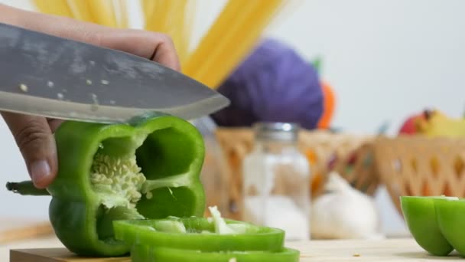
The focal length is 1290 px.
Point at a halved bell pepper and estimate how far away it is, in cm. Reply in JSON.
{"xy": [122, 178], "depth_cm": 78.5}
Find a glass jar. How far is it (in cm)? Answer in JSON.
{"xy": [278, 181], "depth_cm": 115.0}
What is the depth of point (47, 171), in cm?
77.1
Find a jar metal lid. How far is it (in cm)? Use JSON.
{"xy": [277, 131], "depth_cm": 109.5}
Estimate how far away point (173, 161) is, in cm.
79.9
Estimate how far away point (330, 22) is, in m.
1.42
